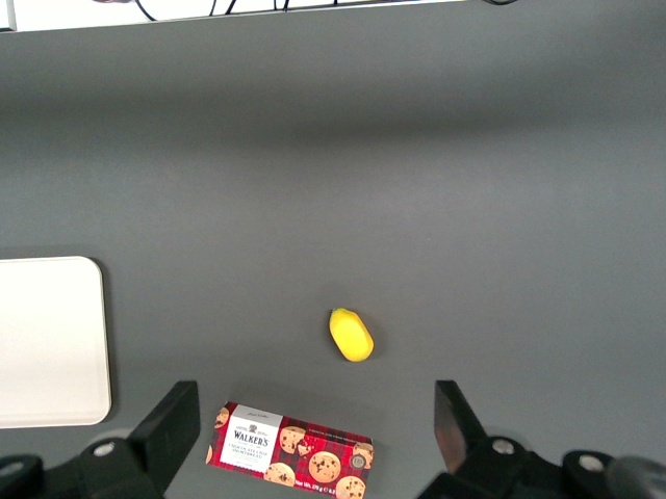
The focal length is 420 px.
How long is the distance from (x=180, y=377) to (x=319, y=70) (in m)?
0.510

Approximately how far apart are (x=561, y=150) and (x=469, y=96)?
15.0cm

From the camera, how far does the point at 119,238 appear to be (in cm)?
62.6

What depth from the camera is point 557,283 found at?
0.593 m

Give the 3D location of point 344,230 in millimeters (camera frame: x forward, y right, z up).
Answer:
(604, 8, 23)

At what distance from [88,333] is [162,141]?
311mm

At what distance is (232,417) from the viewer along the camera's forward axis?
1.891 feet

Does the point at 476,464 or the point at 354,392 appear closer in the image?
the point at 476,464

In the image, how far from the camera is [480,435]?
0.109m

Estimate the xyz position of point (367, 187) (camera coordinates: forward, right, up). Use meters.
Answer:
(0.599, 0.041, 0.085)

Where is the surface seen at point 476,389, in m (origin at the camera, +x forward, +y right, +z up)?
(0.606, 0.200, -0.210)

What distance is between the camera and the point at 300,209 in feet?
1.986

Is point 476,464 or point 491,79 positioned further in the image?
point 491,79

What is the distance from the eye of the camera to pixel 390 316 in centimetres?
60.5

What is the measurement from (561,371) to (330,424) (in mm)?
344

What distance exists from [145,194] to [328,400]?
41.1 cm

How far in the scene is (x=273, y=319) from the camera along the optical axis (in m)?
0.614

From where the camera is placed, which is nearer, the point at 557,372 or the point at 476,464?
the point at 476,464

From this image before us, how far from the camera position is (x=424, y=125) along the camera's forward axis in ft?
1.943

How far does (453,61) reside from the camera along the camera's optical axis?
1.930 feet

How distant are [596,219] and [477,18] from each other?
0.331 meters
